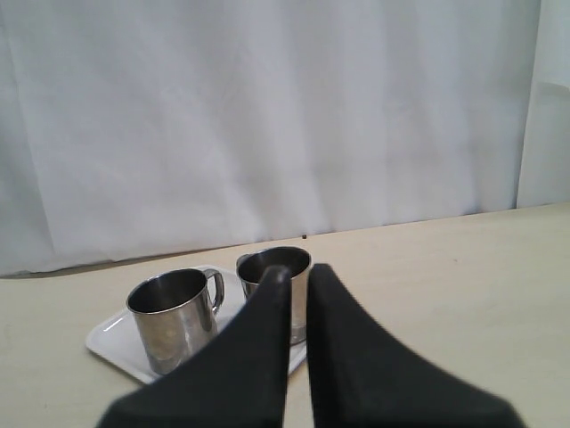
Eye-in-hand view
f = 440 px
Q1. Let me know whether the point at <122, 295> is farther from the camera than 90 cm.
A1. No

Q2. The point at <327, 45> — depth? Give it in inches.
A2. 24.6 in

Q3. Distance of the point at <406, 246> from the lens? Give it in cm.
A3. 64.6 cm

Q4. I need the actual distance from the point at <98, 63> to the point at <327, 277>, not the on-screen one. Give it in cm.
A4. 63.0 cm

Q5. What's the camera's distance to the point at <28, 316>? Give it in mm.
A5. 614 mm

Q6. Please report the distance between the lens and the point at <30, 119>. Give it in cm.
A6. 65.6 cm

